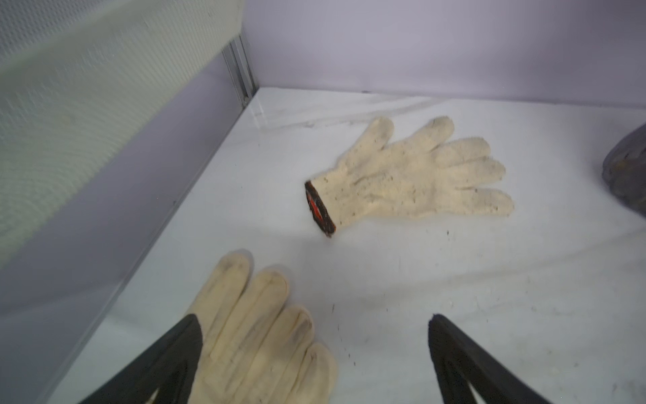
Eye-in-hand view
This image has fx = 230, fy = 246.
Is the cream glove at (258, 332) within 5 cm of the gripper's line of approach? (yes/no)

No.

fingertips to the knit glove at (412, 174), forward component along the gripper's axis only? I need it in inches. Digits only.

7.0

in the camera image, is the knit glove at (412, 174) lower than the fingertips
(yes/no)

No.

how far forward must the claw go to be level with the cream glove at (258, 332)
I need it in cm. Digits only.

5.6

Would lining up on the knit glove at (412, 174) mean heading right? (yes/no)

Yes.

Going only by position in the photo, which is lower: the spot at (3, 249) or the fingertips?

The fingertips.

